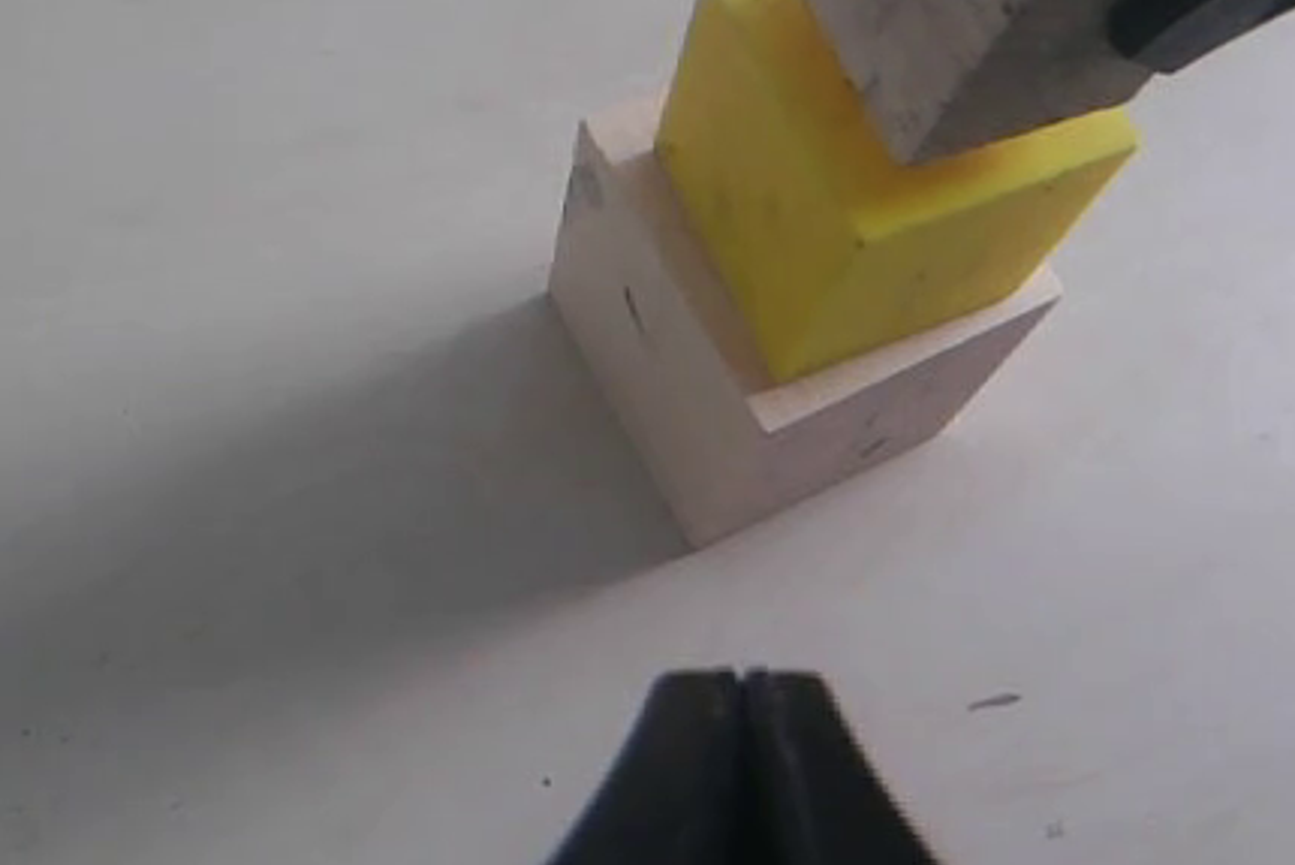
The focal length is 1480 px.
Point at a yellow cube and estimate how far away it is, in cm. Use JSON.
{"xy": [847, 251], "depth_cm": 25.1}
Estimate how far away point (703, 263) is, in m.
0.304
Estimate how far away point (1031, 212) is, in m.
0.270
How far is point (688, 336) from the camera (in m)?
0.309
